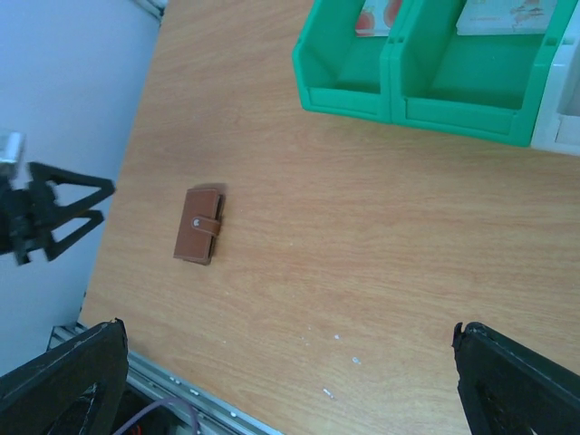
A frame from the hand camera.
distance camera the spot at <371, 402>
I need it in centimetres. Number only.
33.1
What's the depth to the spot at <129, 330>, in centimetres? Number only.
57.3
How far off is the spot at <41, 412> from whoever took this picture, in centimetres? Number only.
6.4
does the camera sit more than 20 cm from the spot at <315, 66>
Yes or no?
Yes
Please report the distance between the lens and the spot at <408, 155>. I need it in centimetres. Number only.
36.7
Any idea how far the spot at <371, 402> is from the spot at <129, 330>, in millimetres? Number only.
413
